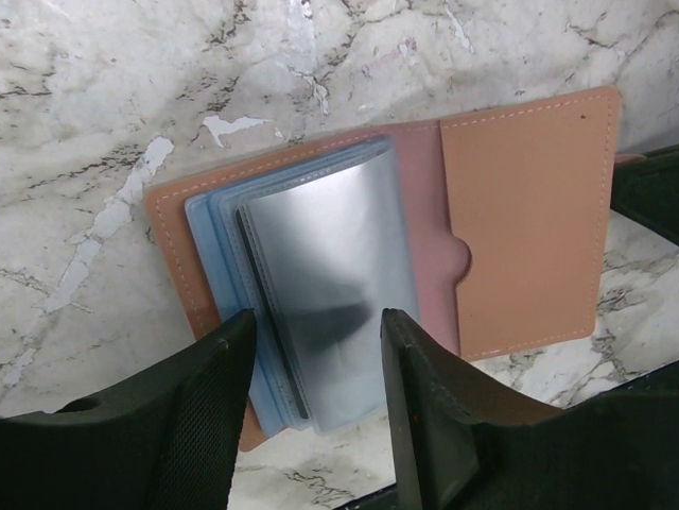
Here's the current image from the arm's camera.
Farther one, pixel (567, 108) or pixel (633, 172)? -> Pixel (633, 172).
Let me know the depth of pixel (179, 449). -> Estimated at 76 millimetres.
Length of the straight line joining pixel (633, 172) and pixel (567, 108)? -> 57 millimetres or so.
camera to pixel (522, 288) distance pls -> Around 180 millimetres.
